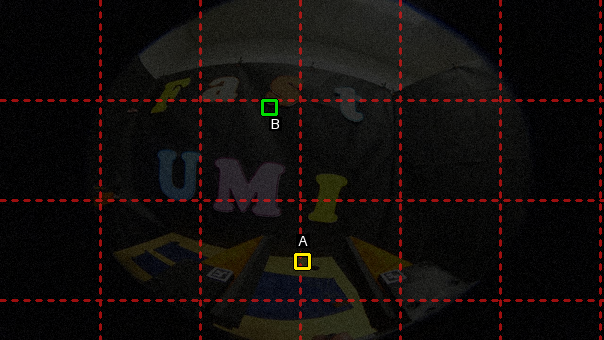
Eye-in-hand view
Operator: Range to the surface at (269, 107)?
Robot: approx. 79.4 centimeters
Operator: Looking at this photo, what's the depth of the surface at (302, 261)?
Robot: approx. 70.2 centimeters
